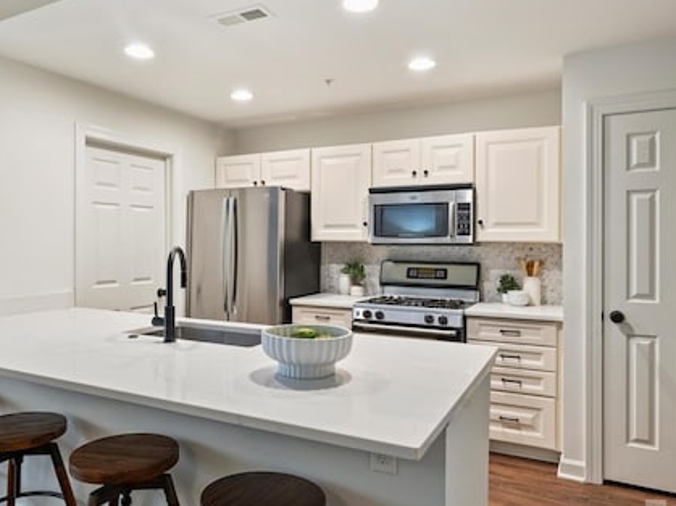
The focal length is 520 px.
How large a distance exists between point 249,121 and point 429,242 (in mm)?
2052

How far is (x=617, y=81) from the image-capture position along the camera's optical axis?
291 cm

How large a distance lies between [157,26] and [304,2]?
2.57 feet

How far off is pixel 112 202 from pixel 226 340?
6.00 feet

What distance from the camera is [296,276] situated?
401 cm

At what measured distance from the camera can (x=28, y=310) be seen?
2.92 m

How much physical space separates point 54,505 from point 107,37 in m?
2.27

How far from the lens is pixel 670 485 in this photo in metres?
2.85

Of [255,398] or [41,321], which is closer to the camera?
[255,398]

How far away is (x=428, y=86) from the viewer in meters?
3.65

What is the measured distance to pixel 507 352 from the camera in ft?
10.7

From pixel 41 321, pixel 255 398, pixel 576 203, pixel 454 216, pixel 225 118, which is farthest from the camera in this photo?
pixel 225 118

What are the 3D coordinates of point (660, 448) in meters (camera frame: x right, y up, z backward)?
(1.67, -1.02, -2.86)

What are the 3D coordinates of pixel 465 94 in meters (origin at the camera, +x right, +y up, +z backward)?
(0.92, 1.16, -3.84)

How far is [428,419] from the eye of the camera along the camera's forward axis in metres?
1.26

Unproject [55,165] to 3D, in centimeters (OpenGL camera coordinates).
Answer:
(-178, 55, -311)

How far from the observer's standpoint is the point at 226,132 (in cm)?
481

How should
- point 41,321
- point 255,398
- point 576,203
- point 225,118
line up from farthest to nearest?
point 225,118 → point 576,203 → point 41,321 → point 255,398

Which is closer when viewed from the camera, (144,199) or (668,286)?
(668,286)

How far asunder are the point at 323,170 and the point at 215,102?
996 millimetres

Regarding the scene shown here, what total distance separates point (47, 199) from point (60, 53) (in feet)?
2.84

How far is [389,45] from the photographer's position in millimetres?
2858

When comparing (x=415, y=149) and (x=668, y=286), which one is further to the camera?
(x=415, y=149)
